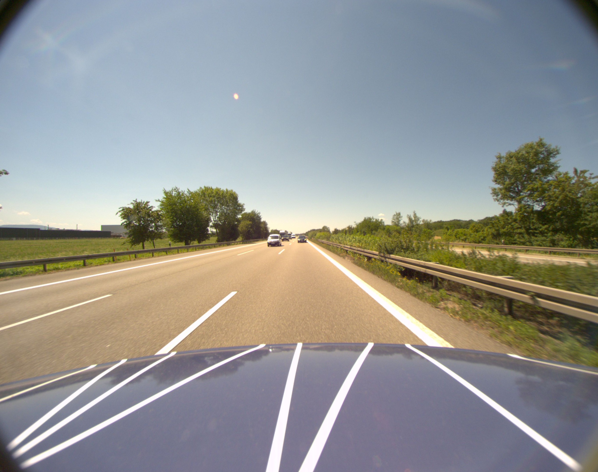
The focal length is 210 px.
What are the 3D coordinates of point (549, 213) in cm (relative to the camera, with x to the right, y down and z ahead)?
(2543, -255, 2140)

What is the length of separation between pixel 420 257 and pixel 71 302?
10723 millimetres

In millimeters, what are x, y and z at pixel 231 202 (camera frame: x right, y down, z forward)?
(-15959, -8277, 48498)

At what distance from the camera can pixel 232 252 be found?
896 inches

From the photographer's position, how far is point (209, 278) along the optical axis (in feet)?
28.4

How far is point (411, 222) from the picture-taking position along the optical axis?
51.7 metres

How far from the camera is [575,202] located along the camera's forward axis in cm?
1931

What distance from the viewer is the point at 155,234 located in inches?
1100

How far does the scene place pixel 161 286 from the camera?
290 inches

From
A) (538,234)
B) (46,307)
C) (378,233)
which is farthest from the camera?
(378,233)

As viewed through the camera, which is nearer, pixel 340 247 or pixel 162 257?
pixel 340 247

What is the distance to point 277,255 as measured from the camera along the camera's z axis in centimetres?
1719

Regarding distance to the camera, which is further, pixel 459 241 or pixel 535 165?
pixel 459 241

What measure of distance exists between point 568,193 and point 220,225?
170 feet

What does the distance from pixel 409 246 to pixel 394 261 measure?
2.74ft

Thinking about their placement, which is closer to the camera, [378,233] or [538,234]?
[538,234]

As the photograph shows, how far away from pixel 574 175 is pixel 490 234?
42.6 ft

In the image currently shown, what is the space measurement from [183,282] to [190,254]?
595 inches

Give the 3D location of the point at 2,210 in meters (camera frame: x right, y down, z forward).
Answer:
(-18.33, -1.72, 12.95)

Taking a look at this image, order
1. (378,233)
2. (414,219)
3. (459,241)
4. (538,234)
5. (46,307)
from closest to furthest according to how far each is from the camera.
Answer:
(46,307) < (538,234) < (459,241) < (414,219) < (378,233)

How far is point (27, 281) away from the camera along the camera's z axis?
9.20 metres

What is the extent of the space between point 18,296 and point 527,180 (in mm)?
38495

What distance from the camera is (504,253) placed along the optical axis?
69.3ft
